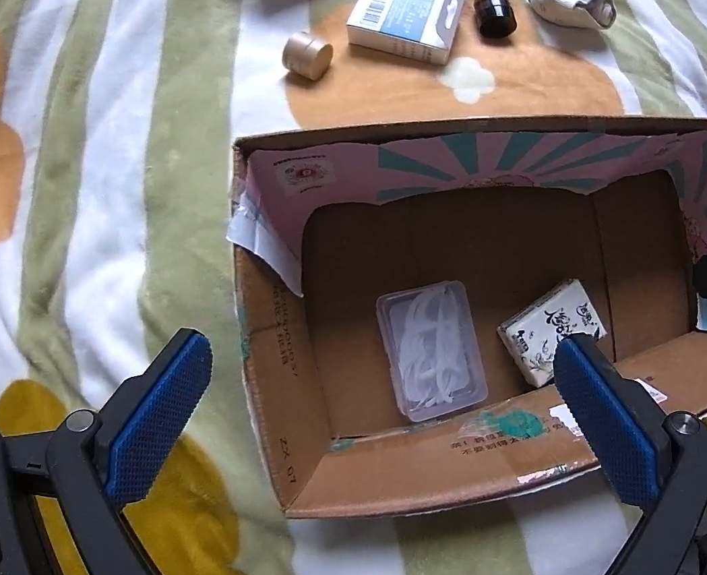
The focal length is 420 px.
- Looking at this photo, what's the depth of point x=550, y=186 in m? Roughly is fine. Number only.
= 0.27
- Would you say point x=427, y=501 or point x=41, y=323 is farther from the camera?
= point x=41, y=323
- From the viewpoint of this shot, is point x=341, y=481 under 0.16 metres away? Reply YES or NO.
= NO
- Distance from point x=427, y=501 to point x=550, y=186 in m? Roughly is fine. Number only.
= 0.23
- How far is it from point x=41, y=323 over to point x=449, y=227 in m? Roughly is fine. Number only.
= 0.34
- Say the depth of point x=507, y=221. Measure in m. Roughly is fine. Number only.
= 0.28
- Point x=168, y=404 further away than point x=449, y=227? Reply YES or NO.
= NO
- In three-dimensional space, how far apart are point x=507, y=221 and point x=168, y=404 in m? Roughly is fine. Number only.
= 0.26
